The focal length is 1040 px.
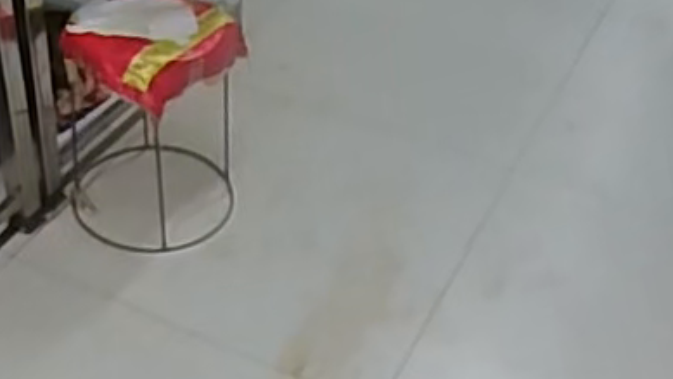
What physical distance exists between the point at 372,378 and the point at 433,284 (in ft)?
0.898

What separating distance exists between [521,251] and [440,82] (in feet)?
1.865

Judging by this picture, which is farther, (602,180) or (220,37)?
(602,180)

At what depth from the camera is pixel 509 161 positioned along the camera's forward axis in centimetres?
236.6

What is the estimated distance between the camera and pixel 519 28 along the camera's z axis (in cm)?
273.0

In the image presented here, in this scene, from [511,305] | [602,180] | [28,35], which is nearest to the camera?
[28,35]

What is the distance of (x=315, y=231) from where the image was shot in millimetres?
2070

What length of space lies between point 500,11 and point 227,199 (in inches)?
40.11

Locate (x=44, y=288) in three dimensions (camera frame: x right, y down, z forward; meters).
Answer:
(-0.549, 0.186, 1.903)

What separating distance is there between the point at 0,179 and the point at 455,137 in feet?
3.351

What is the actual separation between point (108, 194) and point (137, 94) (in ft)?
1.304

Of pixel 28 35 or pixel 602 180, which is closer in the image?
pixel 28 35

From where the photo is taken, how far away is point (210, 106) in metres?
2.086

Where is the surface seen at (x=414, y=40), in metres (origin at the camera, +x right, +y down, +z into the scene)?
(0.182, -0.360, 2.598)

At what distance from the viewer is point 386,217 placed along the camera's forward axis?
2.150m

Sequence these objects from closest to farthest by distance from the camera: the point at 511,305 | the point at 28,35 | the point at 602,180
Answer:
the point at 28,35 < the point at 511,305 < the point at 602,180

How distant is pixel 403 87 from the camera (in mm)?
2481

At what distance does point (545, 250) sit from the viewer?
2133 millimetres

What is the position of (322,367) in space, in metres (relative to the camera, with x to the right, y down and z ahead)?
(-0.025, 0.308, 1.810)

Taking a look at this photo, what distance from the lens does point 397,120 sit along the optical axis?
7.853 ft

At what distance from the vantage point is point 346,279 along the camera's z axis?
77.85 inches

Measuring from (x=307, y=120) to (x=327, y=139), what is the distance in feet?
0.235

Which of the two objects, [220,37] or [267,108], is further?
[267,108]
